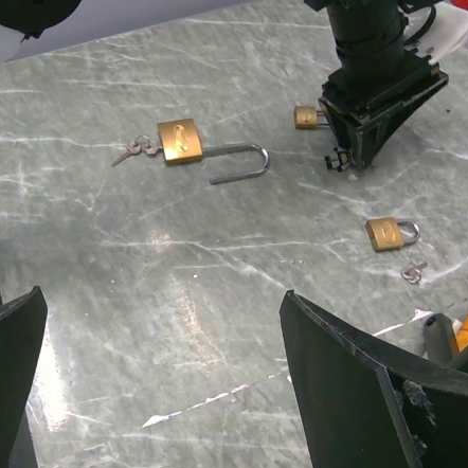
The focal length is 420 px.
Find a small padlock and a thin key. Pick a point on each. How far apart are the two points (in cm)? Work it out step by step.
Small padlock: at (385, 235), depth ≈ 46.6 cm
Thin key: at (133, 148), depth ≈ 51.7 cm
Difference in the image plane ≈ 30.8 cm
Depth difference = 51.7 - 46.6 = 5.1 cm
Distance = √(difference in the image plane² + depth difference²) = √(30.8² + 5.1²) = 31.2 cm
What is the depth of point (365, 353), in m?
0.089
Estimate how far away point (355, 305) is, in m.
0.446
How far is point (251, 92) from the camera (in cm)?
55.7
